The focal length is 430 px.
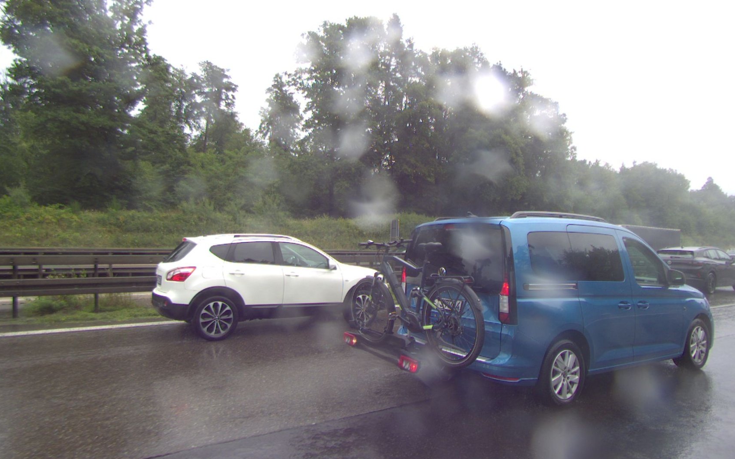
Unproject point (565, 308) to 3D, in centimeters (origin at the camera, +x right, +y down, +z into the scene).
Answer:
(184, 71, 400)

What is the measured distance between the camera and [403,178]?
58.9m

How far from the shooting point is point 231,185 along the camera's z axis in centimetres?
4553

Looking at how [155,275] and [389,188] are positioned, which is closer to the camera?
[155,275]

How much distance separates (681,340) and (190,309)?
6.49 metres

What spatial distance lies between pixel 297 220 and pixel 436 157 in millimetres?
25414

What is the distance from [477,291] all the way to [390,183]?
1987 inches

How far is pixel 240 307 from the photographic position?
6518mm

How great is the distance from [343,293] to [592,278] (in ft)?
8.32

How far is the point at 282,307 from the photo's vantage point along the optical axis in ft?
22.6

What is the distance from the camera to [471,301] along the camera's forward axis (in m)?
3.68

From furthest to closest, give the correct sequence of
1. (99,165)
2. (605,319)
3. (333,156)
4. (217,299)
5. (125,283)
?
(333,156) → (99,165) → (217,299) → (125,283) → (605,319)

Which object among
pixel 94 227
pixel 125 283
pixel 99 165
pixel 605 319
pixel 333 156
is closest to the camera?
pixel 605 319

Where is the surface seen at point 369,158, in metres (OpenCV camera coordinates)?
(0.28, -8.17, 51.54)

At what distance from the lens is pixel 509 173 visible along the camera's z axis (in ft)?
199

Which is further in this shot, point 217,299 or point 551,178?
point 551,178

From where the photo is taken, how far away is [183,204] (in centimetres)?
3508

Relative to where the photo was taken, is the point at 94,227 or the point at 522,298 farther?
the point at 94,227

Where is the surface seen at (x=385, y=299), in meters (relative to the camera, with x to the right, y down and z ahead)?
(0.17, 0.65, 4.06)

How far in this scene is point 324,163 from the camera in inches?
1838

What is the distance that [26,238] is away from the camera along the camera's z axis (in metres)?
17.5

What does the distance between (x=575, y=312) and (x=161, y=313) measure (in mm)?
5506

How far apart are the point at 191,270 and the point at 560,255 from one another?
493 centimetres
